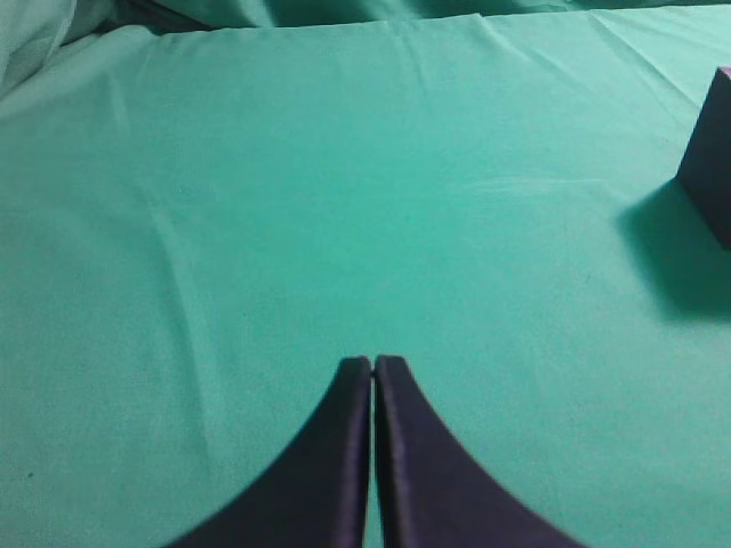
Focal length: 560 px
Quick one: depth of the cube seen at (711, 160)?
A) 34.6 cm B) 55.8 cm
A)
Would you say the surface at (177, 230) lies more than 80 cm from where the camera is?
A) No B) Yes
A)
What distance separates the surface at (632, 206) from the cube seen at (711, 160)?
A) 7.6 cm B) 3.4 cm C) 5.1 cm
C)
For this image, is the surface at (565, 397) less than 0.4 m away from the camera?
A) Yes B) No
A)
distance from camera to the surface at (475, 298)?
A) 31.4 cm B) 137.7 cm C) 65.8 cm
A)
